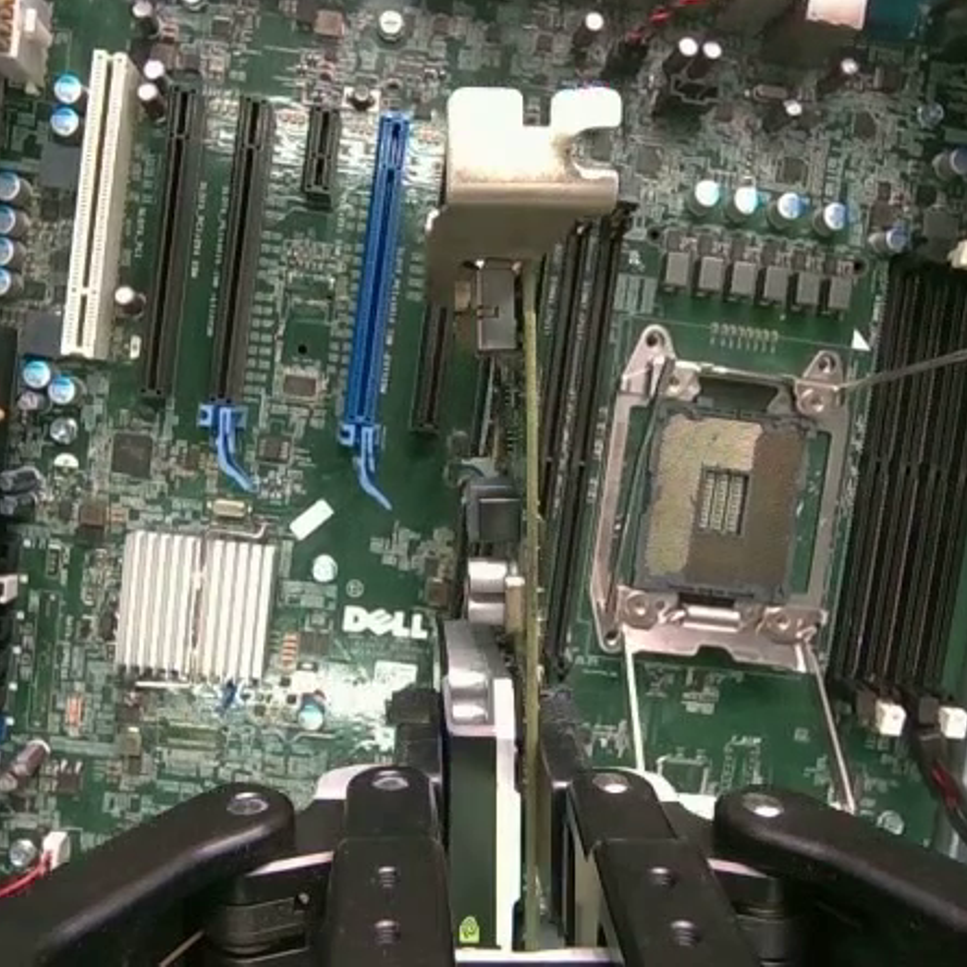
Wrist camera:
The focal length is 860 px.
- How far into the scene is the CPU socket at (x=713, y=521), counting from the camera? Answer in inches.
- 10.7 in
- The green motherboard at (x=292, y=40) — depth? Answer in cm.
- 25.3 cm
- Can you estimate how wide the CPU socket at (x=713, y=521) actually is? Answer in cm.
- 7.5 cm
